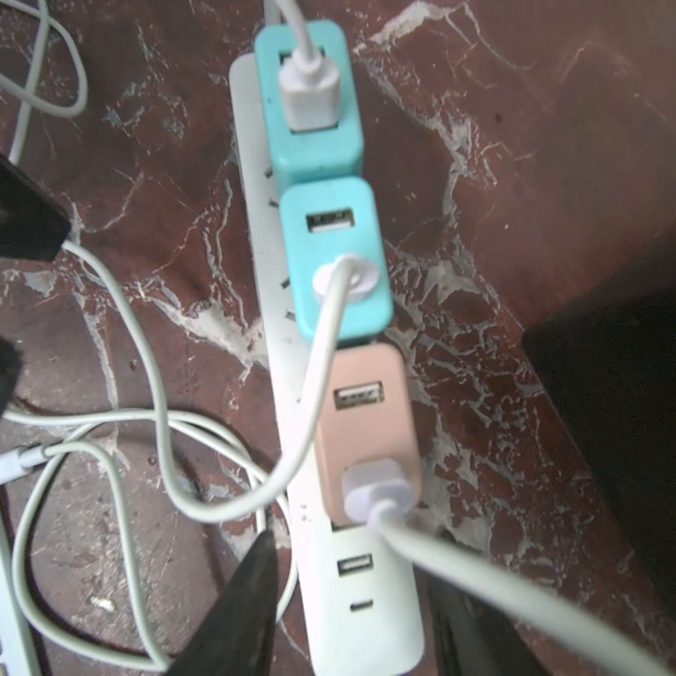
For the arm to point straight at the power strip at [359, 595], its up/down shift in the gripper's own frame is 4.8 cm down.
Aligning the fingers with the beige adapter at [367, 432], as seen in the wrist camera, takes a vertical move of 2.5 cm up.
Straight-line range from the fingertips to the teal charger at [311, 156]: 9.5 cm.
The horizontal offset in the image from the tool tip to the power strip at [359, 595] is 0.2 cm to the right.
For the fingers to line up with the beige adapter at [367, 432], the hand should shift 0.3 cm to the right.
The power strip at [359, 595] sits 13.3 cm from the camera.
